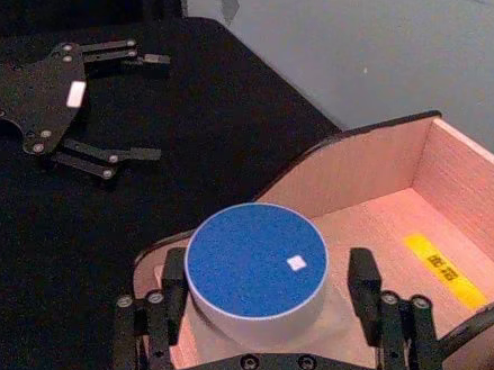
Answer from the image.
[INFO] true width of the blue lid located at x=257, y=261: 1.8 inches
